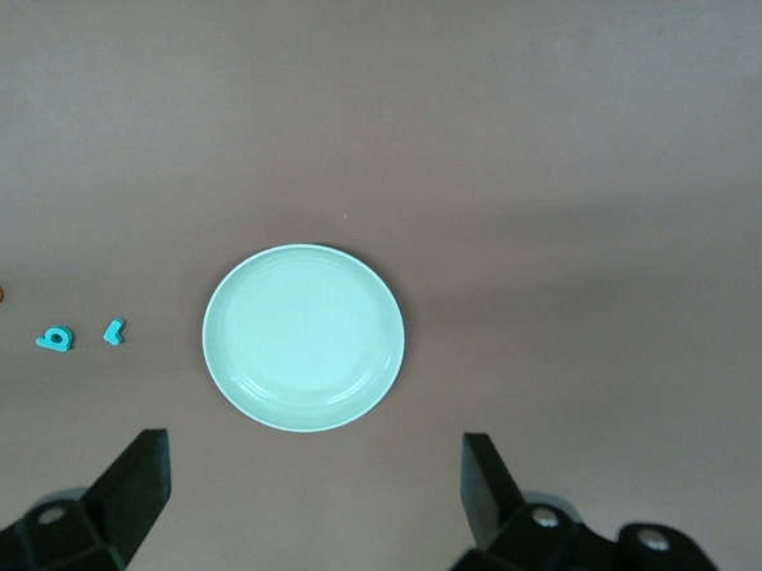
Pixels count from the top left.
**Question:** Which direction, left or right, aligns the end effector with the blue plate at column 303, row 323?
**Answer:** Left

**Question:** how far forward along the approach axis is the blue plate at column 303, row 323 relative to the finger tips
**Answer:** Approx. 34.8 cm

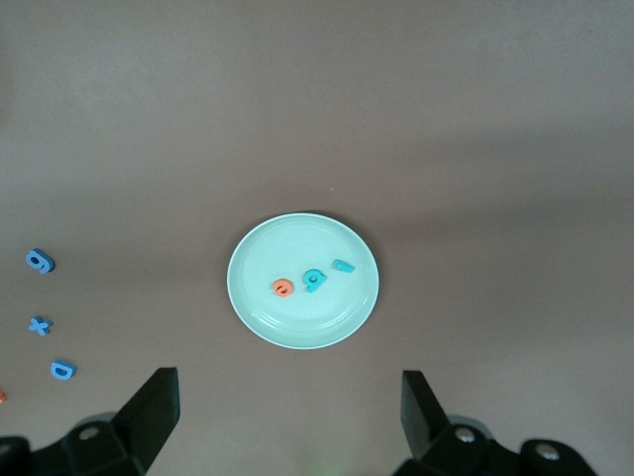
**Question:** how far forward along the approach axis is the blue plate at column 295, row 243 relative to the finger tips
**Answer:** Approx. 34.7 cm

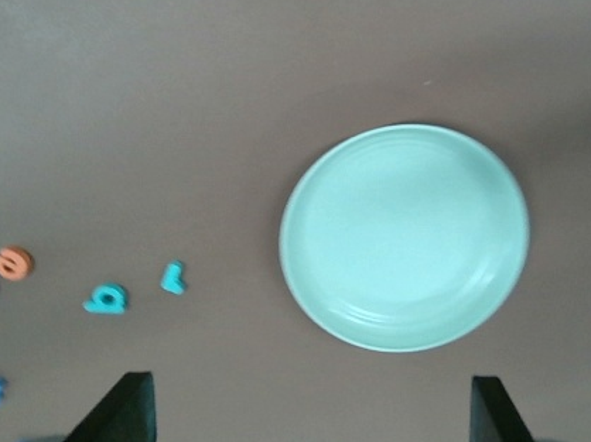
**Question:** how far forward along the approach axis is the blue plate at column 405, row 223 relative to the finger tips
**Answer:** Approx. 29.5 cm

